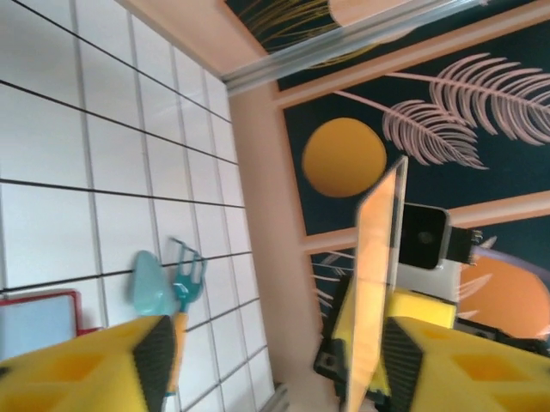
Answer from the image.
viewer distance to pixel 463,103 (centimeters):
67
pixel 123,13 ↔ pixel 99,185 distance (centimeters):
29
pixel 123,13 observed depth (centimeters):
51
